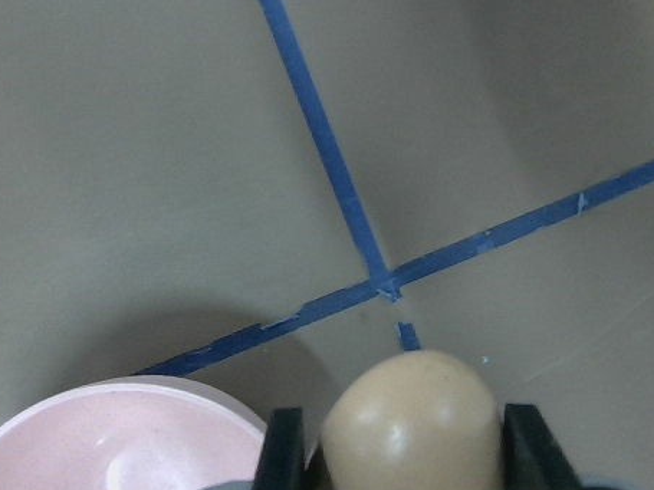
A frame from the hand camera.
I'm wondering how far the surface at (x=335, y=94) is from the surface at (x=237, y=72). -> Approx. 1.9 inches
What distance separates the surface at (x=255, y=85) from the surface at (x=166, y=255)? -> Approx. 3.7 inches
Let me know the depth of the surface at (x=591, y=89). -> Approx. 12.6 inches
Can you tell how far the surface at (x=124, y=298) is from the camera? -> Approx. 13.0 inches
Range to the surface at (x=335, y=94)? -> Approx. 12.6 inches
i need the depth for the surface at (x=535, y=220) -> Approx. 12.8 inches
